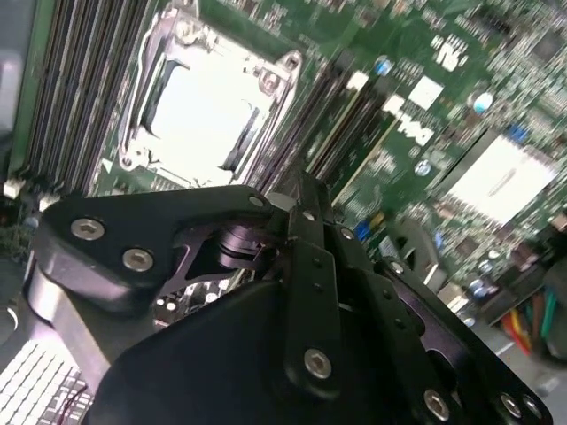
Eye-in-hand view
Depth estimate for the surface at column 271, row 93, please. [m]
0.177

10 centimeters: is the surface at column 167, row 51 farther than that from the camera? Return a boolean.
true

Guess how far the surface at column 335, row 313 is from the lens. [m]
0.080

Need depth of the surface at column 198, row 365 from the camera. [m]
0.061

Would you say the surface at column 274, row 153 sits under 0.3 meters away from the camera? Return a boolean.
true

